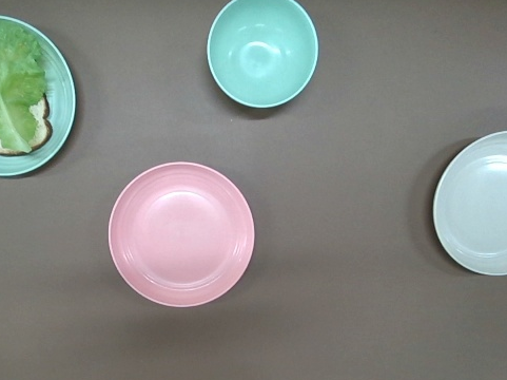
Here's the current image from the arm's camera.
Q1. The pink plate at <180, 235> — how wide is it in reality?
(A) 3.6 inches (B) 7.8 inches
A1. B

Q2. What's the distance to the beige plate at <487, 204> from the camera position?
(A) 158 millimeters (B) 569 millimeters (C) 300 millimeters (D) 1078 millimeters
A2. B

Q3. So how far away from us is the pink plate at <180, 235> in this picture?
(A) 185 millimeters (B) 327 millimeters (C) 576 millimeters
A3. C

